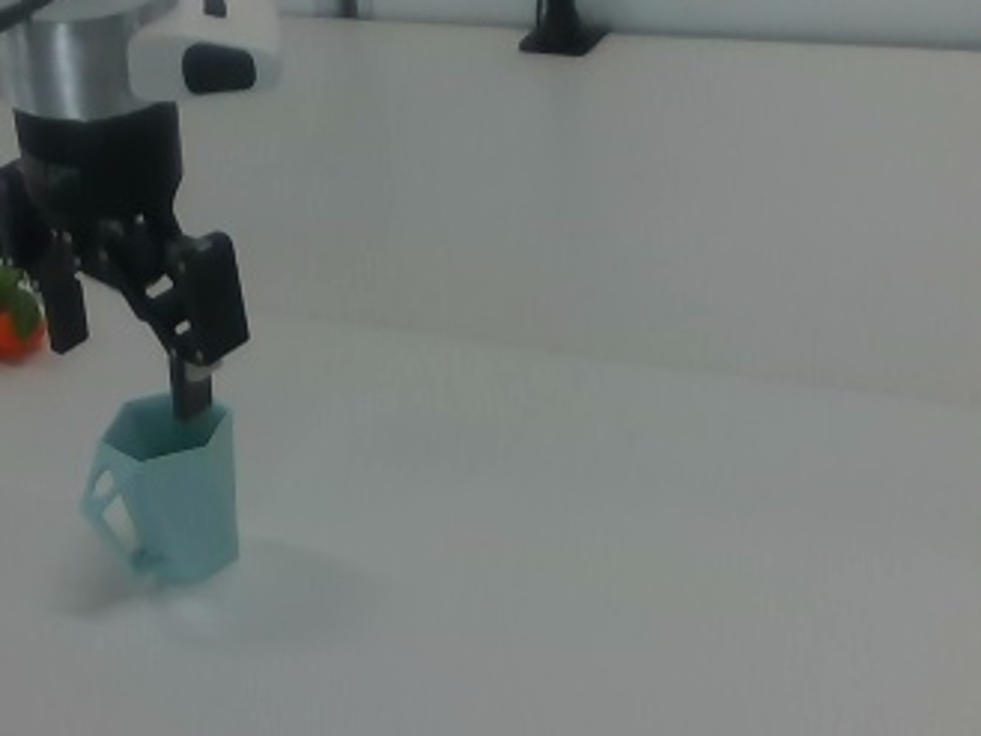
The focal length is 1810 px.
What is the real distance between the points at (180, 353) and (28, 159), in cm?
11.5
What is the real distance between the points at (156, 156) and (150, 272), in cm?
5.9
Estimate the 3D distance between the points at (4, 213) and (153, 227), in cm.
10.8
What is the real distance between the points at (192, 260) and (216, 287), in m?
0.023
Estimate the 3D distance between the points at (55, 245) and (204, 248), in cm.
9.3
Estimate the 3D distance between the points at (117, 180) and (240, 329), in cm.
9.3
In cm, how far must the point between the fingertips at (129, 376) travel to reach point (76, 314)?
4.7
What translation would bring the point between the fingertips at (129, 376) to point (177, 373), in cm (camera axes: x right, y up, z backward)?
2.8, 0.0, 5.2
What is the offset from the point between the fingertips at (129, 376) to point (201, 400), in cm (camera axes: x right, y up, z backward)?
3.9, -1.2, 4.2
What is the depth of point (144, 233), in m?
0.831
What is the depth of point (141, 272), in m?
0.847
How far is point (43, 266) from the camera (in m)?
0.892
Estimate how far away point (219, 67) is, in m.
0.783
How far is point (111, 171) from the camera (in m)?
0.806
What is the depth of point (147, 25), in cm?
76.6
